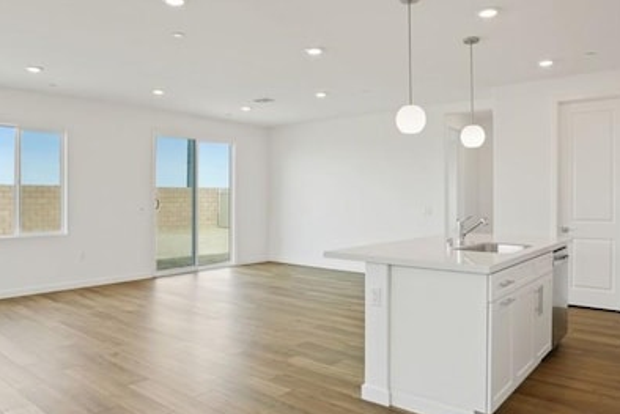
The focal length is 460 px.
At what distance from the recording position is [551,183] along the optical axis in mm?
5481

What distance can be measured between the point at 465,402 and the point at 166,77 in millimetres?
4643

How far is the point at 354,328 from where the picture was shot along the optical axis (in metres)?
4.60

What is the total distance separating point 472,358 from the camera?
8.58 ft

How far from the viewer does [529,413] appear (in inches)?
110

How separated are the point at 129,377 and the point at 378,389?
180 centimetres

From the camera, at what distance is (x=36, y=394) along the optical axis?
303 cm

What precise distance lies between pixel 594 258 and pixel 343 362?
11.4 ft

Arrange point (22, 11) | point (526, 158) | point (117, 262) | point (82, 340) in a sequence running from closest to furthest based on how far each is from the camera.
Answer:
point (22, 11), point (82, 340), point (526, 158), point (117, 262)

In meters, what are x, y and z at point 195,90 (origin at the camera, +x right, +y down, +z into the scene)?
(-1.52, -1.55, 6.09)

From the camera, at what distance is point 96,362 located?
142 inches

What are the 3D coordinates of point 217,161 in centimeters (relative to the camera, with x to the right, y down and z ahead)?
(-173, -86, 859)

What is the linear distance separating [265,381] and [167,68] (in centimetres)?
350

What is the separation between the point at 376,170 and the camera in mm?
7954

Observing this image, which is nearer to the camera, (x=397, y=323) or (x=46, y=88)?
(x=397, y=323)

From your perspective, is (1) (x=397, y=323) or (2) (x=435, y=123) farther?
(2) (x=435, y=123)

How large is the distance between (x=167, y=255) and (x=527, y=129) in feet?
19.1

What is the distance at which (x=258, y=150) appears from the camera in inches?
366

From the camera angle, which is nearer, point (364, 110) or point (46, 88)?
point (46, 88)

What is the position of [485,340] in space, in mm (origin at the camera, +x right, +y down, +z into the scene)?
(972, 743, 2574)

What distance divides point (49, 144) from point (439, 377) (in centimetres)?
601

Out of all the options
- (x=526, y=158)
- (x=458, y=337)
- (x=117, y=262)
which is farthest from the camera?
(x=117, y=262)

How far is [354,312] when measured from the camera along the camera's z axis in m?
5.23
